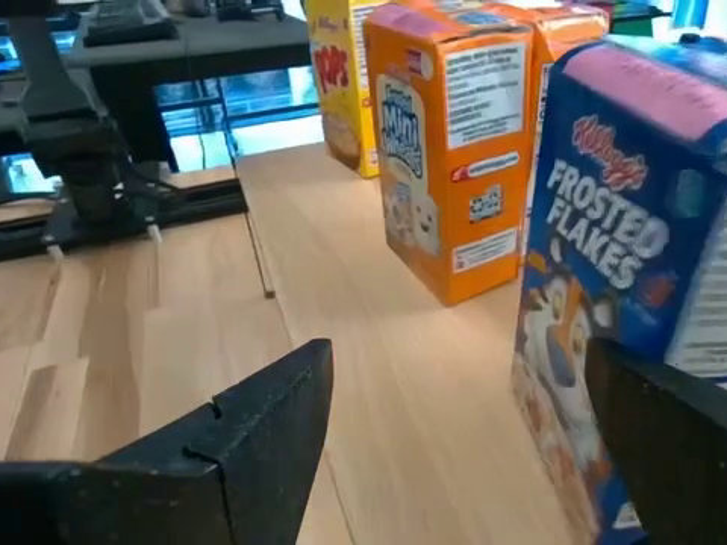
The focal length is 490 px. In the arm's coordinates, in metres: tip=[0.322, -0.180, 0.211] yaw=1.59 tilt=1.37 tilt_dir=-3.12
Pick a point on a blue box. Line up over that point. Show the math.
Blue box: pixel (709, 244)
Spot straight below the gripper: (457, 538)
Offset right in the picture ≈ 0.035 m
Offset up in the picture ≈ -0.015 m, after correcting for the viewing angle (in raw pixels, the point is above the landing spot)
Picture right, in the arm's axes = (cos(yaw), sin(yaw)) = (cos(1.59), sin(1.59)) = (-0.019, 1.000)
Picture up, in the arm's axes = (-sin(yaw), cos(yaw)) = (-1.000, -0.019)
Move = offset right · picture right + offset up · picture up = 0.035 · (-0.019, 1.000) + (-0.015) · (-1.000, -0.019) = (0.014, 0.035) m
Goal = tip + move = (0.322, -0.180) + (0.014, 0.035) = (0.336, -0.145) m
Length of the move = √(0.014² + 0.035²) = 0.038 m
Lined up already (within 0.02 m)? 0.038 ≥ 0.02, so no
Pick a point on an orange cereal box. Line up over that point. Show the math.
Orange cereal box: pixel (447, 55)
Spot straight below the gripper: (457, 538)
Offset right in the picture ≈ 0.000 m
Offset up in the picture ≈ 0.108 m
Picture right, in the arm's axes = (cos(yaw), sin(yaw)) = (cos(1.59), sin(1.59)) = (-0.019, 1.000)
Picture up, in the arm's axes = (-sin(yaw), cos(yaw)) = (-1.000, -0.019)
Move = offset right · picture right + offset up · picture up = 0.000 · (-0.019, 1.000) + 0.108 · (-1.000, -0.019) = (-0.108, -0.002) m
Goal = tip + move = (0.322, -0.180) + (-0.108, -0.002) = (0.214, -0.182) m
Length of the move = √((-0.108)² + (-0.002)²) = 0.108 m
Lined up already (within 0.02 m)? 0.108 ≥ 0.02, so no
